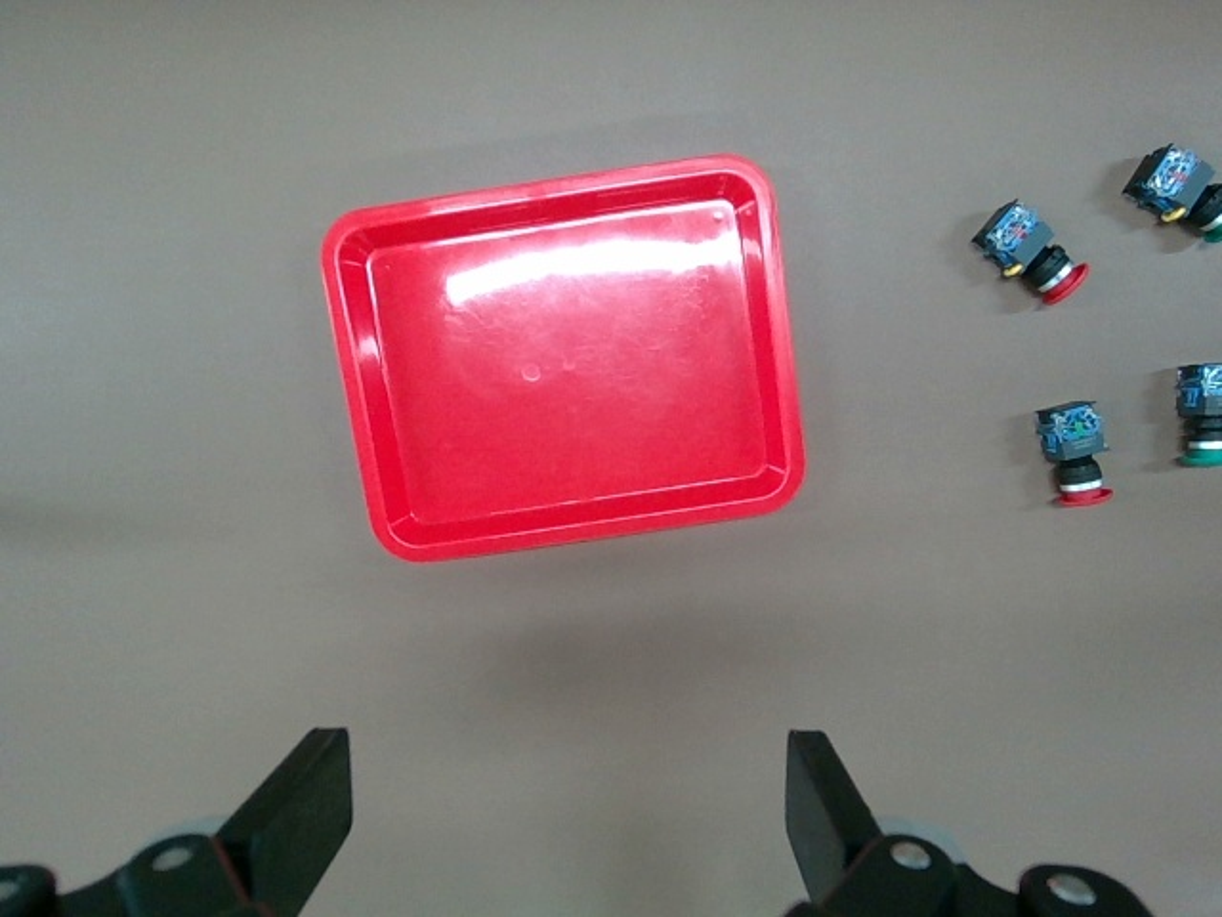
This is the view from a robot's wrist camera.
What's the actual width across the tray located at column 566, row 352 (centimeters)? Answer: 33.6cm
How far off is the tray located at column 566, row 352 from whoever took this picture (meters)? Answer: 0.580m
